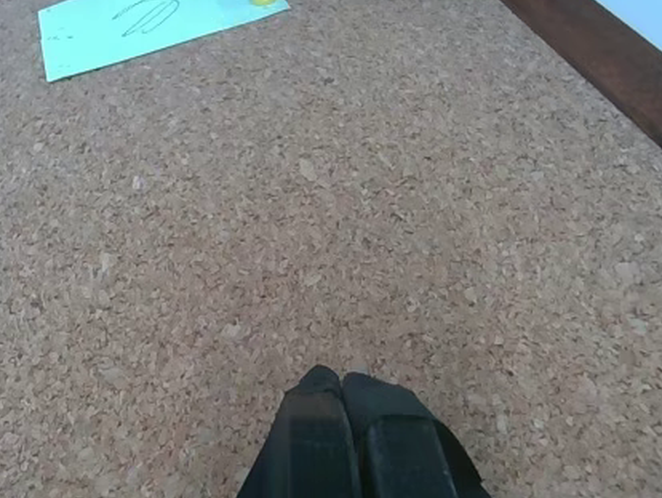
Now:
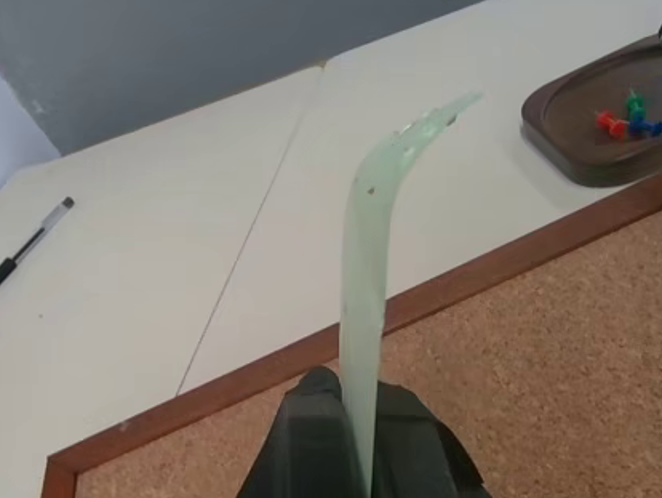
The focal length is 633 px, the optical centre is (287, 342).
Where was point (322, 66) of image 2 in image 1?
out of view
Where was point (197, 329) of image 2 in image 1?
out of view
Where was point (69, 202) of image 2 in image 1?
out of view
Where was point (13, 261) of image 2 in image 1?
out of view
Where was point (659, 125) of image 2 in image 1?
out of view
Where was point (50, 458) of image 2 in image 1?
out of view
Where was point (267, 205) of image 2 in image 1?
out of view
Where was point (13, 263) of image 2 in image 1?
out of view
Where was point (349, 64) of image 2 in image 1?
out of view
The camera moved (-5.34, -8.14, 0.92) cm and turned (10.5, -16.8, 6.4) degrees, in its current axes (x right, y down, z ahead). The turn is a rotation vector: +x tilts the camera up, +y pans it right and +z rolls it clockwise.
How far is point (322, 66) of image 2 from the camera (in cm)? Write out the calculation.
In image 1: out of view, so can't triangulate
Depth by eye ≈ 53.7 cm
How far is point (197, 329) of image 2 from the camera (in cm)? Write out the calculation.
In image 1: out of view, so can't triangulate
Depth by eye ≈ 33.0 cm
